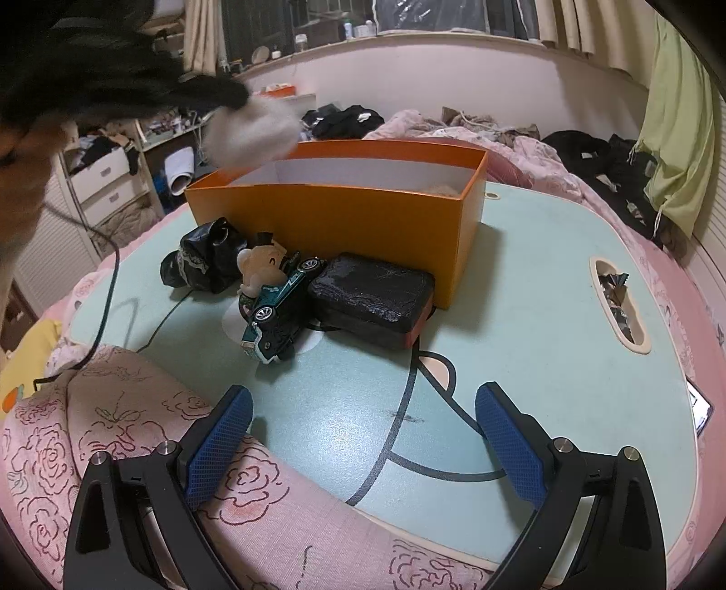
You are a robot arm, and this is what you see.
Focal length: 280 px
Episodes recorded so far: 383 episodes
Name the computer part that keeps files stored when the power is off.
The storage drive, such as an SSD
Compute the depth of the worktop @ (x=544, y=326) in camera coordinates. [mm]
157 mm
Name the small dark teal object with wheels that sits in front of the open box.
It is a toy car.
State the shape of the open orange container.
It is a rectangular box with an open top.
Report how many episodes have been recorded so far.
383 episodes
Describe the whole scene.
A pale blue-green table with a cartoon line drawing stands on pink floral bedding, holding an open orange box and a cluster of small objects. Two gripper fingers with blue pads reach in from the bottom, and a blurry dark gripper holds something white at the upper left. Behind the table are piles of clothes, curtains and a window in a cluttered room.
